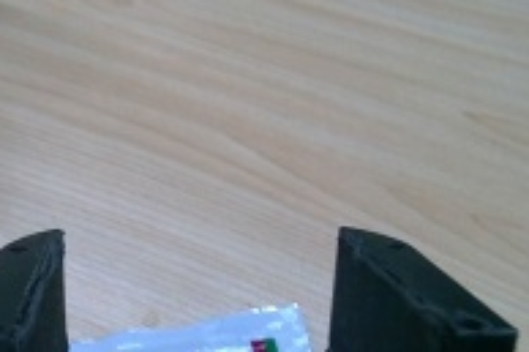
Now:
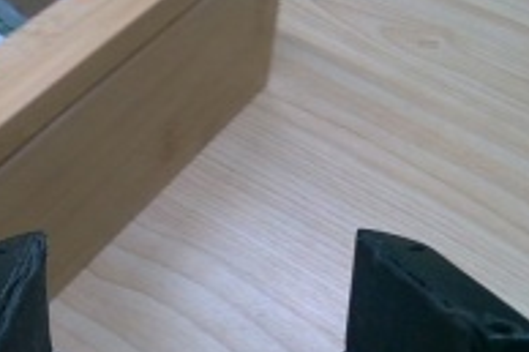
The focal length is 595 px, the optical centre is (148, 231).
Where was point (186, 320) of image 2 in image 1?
out of view
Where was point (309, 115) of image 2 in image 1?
[2, 82]
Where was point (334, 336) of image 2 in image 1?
hidden
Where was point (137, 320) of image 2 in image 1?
out of view
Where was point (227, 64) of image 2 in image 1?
out of view
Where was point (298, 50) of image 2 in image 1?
out of view
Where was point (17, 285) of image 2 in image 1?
on the gripper
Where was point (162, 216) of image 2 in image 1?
out of view
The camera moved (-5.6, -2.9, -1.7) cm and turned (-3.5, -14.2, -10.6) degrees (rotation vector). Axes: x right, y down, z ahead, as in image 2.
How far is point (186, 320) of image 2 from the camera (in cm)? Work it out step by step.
Match in image 1: out of view, so can't triangulate
Depth: about 20.9 cm
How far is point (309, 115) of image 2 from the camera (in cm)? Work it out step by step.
Match in image 1: (2, 82)
Lens distortion: small
Corrected for the turn = (2, 82) rotated by (3.5, 14.2, 10.6) degrees = (183, 36)
Parallax in x = 183 - 309 = -126 px
Pixels from centre = 183 - 148 = 35 px
Depth = (focal length * move right - pixels from centre * move ahead) / parallax = (595 * (-5.6) - 35 * (-1.7)) / (-126) = (-3332 - (-59.5)) / (-126) = -3272.5 / (-126) = 26.0 cm
